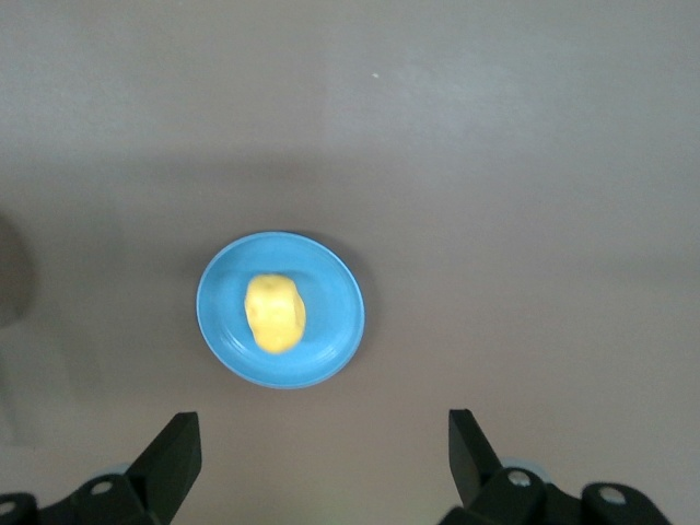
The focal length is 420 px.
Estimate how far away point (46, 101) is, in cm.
45.5
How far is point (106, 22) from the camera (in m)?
0.430
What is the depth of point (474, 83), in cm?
43.4
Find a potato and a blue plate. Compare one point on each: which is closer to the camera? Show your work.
Potato: at (276, 312), depth ~ 45.8 cm
Blue plate: at (334, 340), depth ~ 51.1 cm
Depths: 45.8 < 51.1
Closer to the camera: potato
